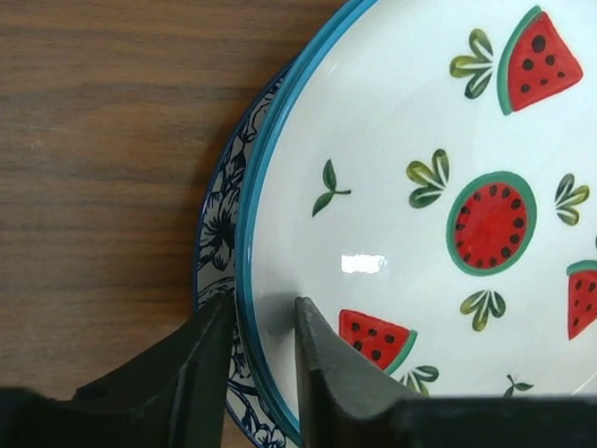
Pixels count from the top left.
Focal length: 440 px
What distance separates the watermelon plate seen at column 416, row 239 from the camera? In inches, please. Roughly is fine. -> 6 inches, roughly.
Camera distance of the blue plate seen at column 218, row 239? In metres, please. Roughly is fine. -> 0.16 metres, roughly.
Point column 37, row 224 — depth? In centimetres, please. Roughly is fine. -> I'd say 16 centimetres.
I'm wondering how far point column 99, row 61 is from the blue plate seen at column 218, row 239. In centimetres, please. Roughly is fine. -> The distance is about 8 centimetres.
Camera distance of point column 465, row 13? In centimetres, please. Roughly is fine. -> Maybe 15 centimetres.
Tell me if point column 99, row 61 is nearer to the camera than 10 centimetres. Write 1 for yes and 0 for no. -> 0
